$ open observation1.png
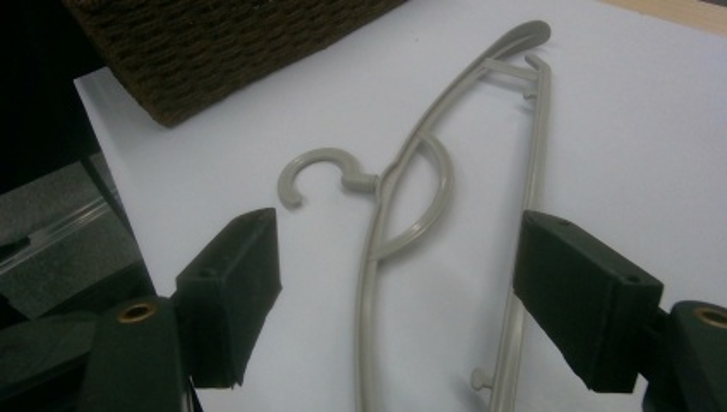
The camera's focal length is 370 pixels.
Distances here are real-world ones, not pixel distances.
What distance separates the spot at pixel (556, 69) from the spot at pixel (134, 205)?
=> 38.4 centimeters
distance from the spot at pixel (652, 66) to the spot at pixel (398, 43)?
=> 23.1 centimeters
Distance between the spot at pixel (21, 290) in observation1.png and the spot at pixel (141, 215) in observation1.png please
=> 109.0 centimeters
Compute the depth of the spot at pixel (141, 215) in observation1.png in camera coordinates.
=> 29.9 centimeters
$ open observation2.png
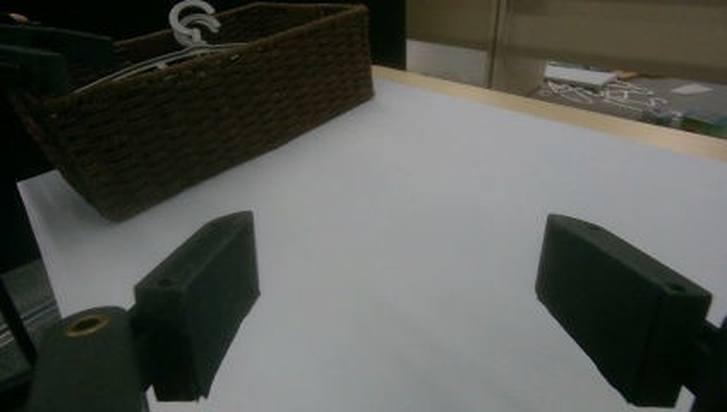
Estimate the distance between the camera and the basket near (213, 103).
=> 38.4 centimeters
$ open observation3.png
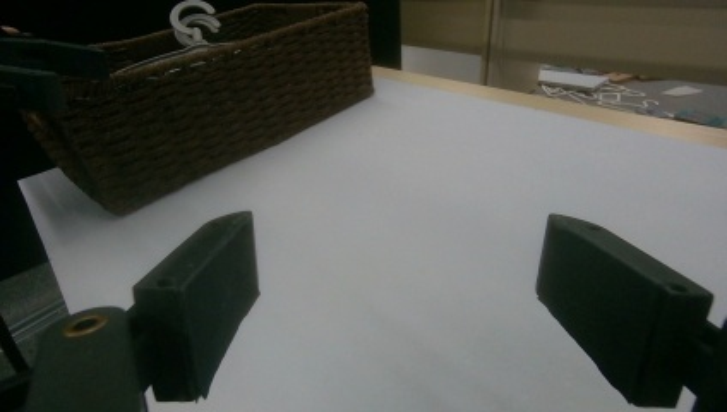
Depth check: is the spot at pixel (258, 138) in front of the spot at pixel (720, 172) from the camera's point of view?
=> No
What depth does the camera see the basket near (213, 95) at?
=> 38.3 centimeters
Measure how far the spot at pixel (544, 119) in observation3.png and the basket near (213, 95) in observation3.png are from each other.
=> 37.1 centimeters
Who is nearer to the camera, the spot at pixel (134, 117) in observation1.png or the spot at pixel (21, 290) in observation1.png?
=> The spot at pixel (134, 117) in observation1.png
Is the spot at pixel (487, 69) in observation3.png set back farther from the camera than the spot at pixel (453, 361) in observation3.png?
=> Yes
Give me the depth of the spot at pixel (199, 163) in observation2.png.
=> 39.4 centimeters
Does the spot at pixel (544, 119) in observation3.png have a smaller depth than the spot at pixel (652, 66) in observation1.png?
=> No
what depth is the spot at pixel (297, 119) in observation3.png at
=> 46.6 centimeters
